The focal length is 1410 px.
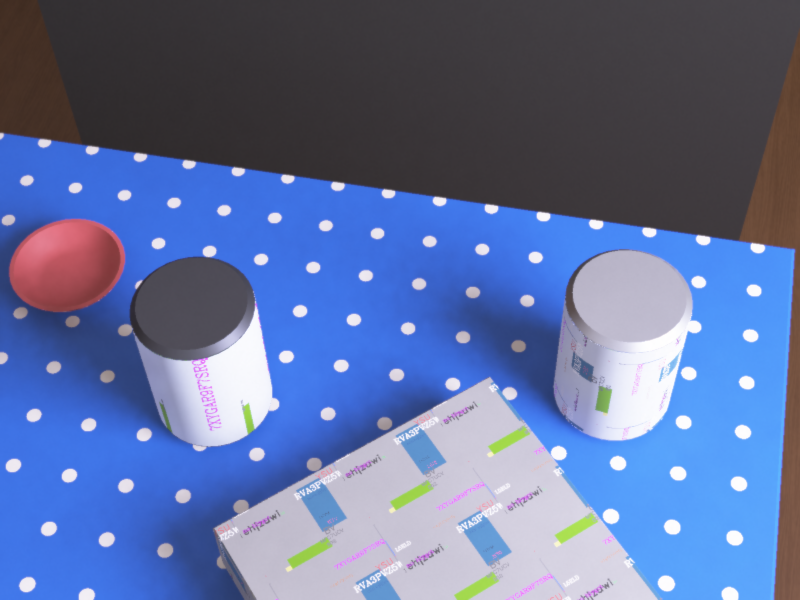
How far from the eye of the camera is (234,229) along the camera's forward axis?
0.995 m

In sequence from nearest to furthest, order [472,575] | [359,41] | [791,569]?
1. [472,575]
2. [359,41]
3. [791,569]

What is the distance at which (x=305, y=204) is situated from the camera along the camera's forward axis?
3.301 feet

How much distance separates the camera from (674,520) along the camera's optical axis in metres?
0.857

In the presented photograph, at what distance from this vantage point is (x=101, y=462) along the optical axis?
0.889 metres

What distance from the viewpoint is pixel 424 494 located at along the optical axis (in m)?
0.817

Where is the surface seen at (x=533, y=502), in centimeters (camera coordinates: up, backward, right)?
(-11.7, -81.3, 7.7)

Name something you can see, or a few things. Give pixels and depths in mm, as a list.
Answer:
- can (202, 350): 806 mm

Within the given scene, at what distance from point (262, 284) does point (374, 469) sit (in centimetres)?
19.4

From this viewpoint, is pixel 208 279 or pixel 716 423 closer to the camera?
pixel 208 279

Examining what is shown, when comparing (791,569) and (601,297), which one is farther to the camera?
(791,569)

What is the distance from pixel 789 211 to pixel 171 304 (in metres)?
1.520

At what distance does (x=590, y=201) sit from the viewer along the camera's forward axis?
1.493m

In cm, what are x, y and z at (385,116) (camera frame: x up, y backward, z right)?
(18.9, -145.0, -1.5)

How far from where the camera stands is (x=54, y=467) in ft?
2.913

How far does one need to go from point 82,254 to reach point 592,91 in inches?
22.91

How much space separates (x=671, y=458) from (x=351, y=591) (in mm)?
229

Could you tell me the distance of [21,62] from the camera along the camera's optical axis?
7.777 feet
